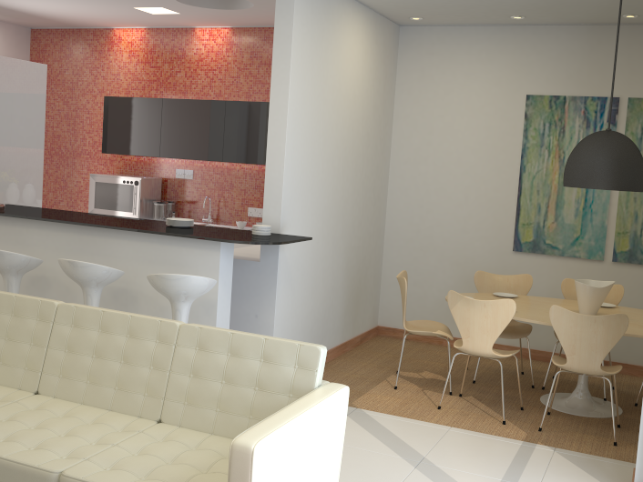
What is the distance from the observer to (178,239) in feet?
18.6

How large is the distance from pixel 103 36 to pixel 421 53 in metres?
3.97

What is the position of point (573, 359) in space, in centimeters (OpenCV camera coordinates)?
(173, 82, 561)

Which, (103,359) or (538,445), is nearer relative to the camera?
(103,359)

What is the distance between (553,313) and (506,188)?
8.02ft

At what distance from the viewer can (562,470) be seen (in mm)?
4974

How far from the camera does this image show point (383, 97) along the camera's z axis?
791 cm

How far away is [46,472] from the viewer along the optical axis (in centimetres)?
334

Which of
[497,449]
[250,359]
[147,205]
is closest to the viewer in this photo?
[250,359]

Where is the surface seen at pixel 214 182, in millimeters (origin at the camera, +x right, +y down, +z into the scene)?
(-1216, -668, 9122)

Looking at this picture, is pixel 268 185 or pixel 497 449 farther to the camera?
pixel 268 185

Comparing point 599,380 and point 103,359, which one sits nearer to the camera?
point 103,359

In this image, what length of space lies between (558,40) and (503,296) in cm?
254

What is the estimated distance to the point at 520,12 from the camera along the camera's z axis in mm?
7108

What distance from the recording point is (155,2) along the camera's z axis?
7706 millimetres

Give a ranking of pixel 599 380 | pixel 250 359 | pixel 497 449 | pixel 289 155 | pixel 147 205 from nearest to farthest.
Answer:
pixel 250 359 → pixel 497 449 → pixel 289 155 → pixel 599 380 → pixel 147 205

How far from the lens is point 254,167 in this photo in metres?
8.91

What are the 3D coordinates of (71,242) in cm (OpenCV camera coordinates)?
(-189, 1, 607)

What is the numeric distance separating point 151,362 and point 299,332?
261 cm

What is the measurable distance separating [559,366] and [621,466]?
2.66 ft

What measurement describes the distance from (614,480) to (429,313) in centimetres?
349

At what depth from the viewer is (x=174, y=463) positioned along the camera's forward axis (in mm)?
3541

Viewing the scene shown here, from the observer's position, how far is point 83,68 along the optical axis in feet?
31.9
